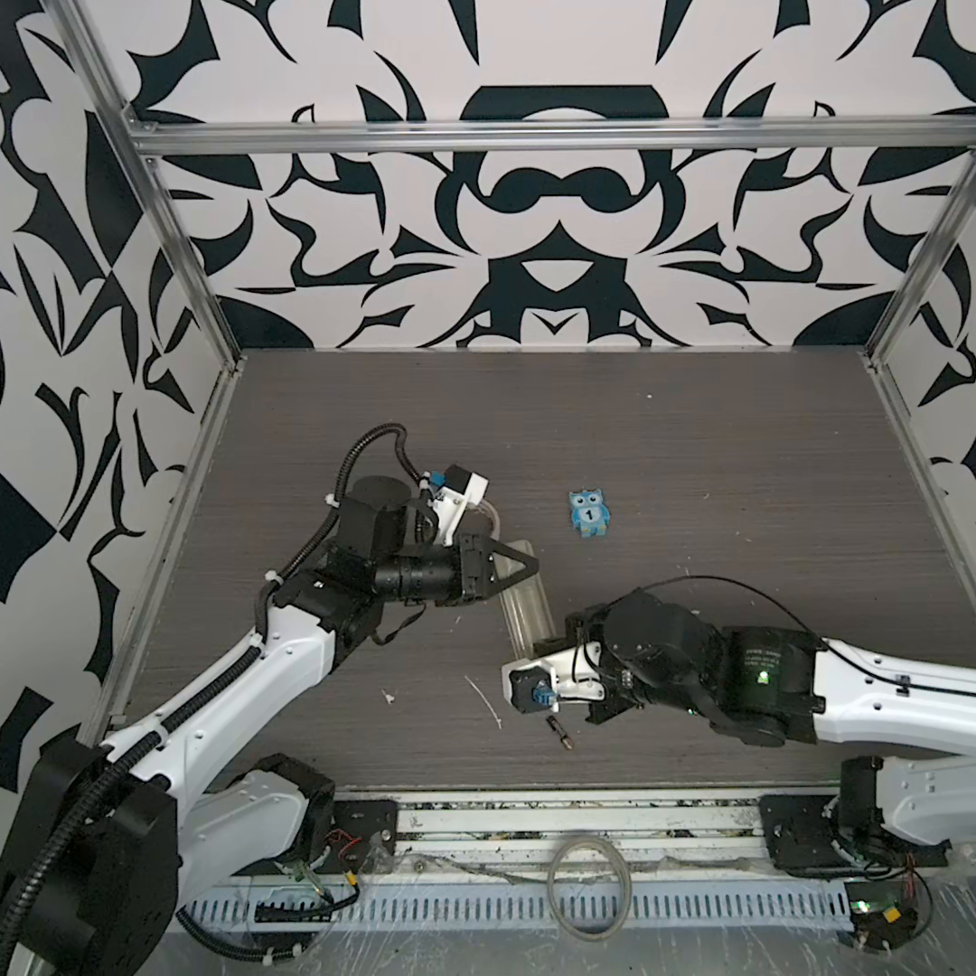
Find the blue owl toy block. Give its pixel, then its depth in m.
(589, 510), 1.004 m
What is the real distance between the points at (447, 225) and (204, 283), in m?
0.42
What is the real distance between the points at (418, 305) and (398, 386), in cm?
14.9
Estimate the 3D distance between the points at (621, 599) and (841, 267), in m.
0.84
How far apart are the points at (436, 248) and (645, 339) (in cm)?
42.0
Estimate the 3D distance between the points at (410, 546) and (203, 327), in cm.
72.6
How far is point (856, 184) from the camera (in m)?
1.03
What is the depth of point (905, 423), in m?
1.20
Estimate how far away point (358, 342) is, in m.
1.25
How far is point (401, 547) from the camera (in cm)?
66.6
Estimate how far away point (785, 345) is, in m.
1.27
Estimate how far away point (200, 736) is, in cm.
45.9
